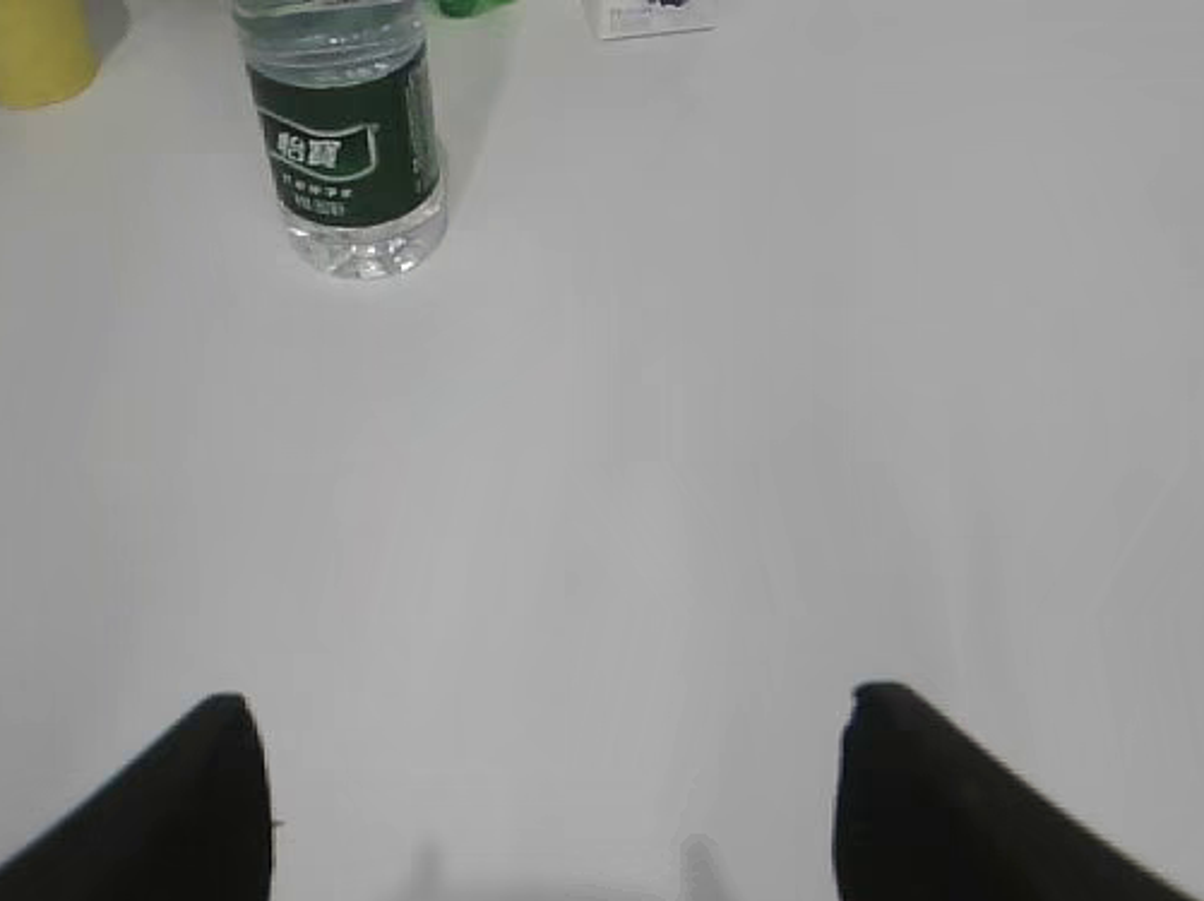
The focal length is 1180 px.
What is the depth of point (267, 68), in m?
0.359
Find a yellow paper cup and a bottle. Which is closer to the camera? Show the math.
Yellow paper cup: pixel (27, 49), depth ≈ 46.6 cm
Bottle: pixel (337, 66), depth ≈ 35.4 cm
Comparison: 35.4 < 46.6
Answer: bottle
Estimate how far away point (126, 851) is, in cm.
8.7
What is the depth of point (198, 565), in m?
0.347
